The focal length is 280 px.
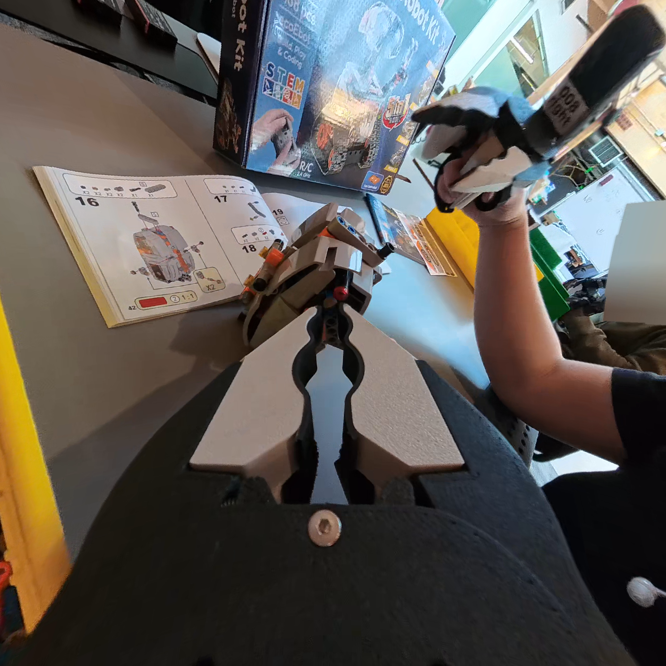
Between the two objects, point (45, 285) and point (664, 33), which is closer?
point (45, 285)

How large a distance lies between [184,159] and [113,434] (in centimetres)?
26.2

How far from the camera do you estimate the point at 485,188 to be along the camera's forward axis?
0.243 metres

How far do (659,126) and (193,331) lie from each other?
26.516 ft

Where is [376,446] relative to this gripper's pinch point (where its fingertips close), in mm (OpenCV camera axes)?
(11, 42, -85)

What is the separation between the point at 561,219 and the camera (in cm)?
321.3

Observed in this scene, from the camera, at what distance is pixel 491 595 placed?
0.042 meters

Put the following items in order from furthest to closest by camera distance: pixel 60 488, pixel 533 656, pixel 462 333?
pixel 462 333 → pixel 60 488 → pixel 533 656

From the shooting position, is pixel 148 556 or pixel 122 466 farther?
pixel 122 466

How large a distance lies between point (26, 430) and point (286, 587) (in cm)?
6.6

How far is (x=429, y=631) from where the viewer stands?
39 millimetres

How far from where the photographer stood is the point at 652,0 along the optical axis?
4.110m

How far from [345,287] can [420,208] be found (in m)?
0.659

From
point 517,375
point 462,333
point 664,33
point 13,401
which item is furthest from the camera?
point 462,333

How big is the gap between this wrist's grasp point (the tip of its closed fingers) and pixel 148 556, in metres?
0.122

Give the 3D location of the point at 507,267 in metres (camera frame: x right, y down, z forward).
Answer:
(0.221, -0.083, 0.354)

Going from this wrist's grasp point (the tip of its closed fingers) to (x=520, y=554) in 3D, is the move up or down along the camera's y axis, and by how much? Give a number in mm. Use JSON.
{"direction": "down", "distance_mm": 54}

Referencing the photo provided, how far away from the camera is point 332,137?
34.8cm

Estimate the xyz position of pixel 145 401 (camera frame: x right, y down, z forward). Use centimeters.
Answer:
(-11.1, 4.1, 16.5)

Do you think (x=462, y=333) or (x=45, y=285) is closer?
(x=45, y=285)

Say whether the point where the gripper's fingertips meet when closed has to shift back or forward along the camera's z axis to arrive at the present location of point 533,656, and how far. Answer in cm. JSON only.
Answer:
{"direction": "back", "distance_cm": 11.5}

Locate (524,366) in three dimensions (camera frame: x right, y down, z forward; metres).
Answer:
(0.258, 0.044, 0.375)

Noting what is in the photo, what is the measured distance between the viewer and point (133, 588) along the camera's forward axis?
0.043m

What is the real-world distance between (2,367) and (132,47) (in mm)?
433

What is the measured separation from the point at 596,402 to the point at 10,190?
0.561 m

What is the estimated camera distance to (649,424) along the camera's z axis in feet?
0.970

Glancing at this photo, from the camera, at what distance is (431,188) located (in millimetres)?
875
